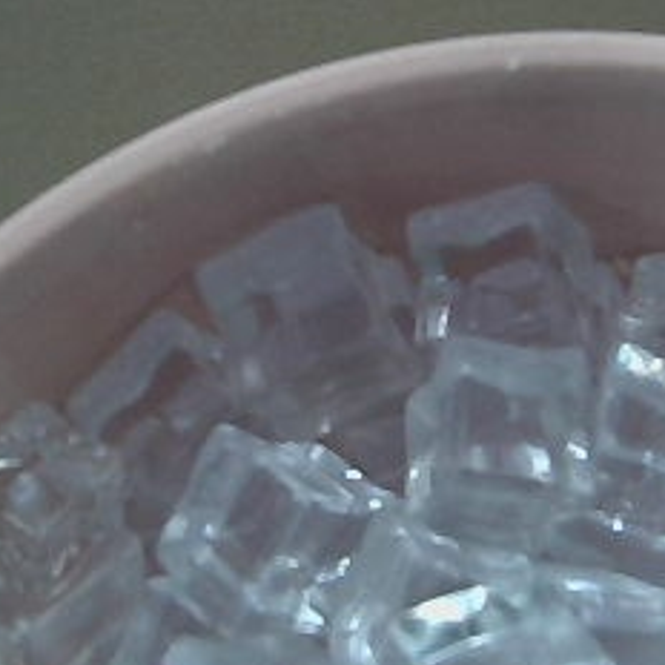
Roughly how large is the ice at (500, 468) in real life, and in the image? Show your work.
True size ~ 2.7 cm
Edges: (500, 345), (500, 546)
Size in pixels = 546 - 345 = 201 px
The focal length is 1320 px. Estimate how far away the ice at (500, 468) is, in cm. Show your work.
Depth = focal length * true size / size in pixels = 1320 * 2.7 / 201 = 17.7 cm
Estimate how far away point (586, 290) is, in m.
0.188
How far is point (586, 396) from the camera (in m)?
0.182
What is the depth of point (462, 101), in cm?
14.7
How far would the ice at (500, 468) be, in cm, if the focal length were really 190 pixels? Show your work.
Depth = focal length * true size / size in pixels = 190 * 2.7 / 201 = 2.6 cm
